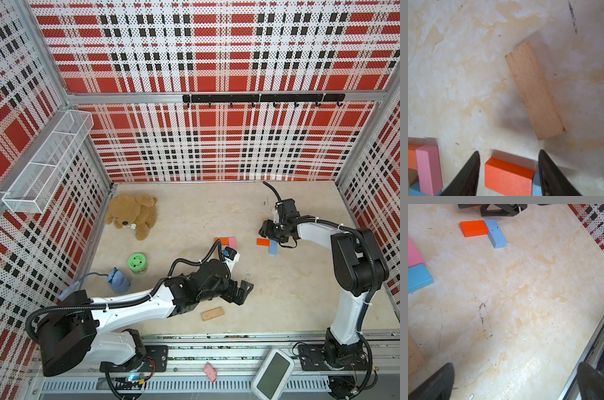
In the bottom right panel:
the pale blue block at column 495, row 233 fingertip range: 25.5 cm
